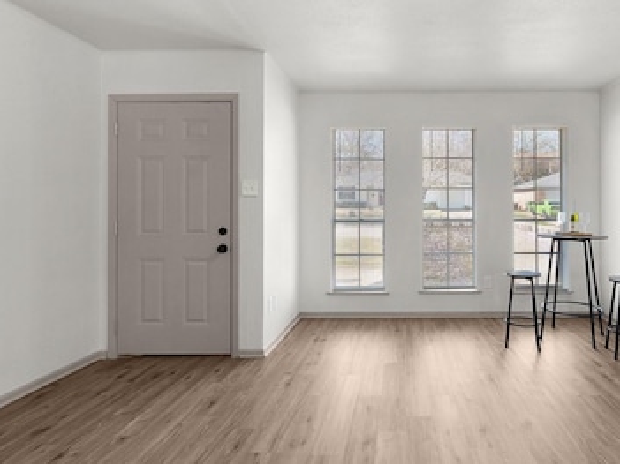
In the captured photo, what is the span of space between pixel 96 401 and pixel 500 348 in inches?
123

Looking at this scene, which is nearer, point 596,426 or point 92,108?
point 596,426

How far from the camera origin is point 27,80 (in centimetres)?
387

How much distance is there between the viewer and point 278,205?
498 cm

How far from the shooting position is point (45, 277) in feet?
13.4

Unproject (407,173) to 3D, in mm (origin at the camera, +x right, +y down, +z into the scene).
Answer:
(1124, -666, 5721)

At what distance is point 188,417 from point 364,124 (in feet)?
11.9

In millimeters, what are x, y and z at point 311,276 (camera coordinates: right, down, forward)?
(65, 488, 5928)

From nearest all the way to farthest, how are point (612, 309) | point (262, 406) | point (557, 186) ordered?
point (262, 406) < point (612, 309) < point (557, 186)

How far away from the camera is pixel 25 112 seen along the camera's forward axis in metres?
3.86

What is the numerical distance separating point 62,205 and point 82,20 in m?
1.35

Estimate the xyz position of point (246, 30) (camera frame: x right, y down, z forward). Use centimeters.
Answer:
(-44, -150, 391)

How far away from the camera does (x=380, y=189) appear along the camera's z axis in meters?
5.83

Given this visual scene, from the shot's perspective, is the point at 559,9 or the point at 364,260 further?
the point at 364,260

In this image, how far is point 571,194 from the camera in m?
5.40

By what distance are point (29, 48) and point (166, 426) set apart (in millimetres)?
2673

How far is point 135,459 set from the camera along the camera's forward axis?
284cm

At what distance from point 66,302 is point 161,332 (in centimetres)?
76

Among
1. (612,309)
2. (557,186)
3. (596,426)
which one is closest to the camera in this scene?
(596,426)

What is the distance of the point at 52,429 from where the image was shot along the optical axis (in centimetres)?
330

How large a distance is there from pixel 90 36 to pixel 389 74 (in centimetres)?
253

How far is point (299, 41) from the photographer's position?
4.08m

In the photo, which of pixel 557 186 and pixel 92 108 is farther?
pixel 557 186
